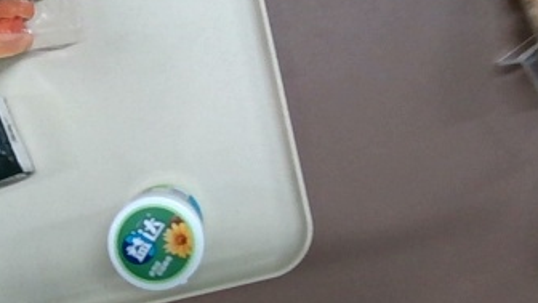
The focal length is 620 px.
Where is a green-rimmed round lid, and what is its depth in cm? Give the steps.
Pixel: (156, 238)
Edges: (155, 189), (155, 290)
Span in pixels = 290 - 189 = 101 px
Physical span ~ 5.6 cm
Distance = focal length * physical span / span in pixels = 620 * 5.6 / 101 = 34.4 cm
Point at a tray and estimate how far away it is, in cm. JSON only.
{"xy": [162, 31], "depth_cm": 41.2}
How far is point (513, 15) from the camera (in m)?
0.419
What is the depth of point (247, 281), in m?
0.431
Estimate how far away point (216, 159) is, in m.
0.424
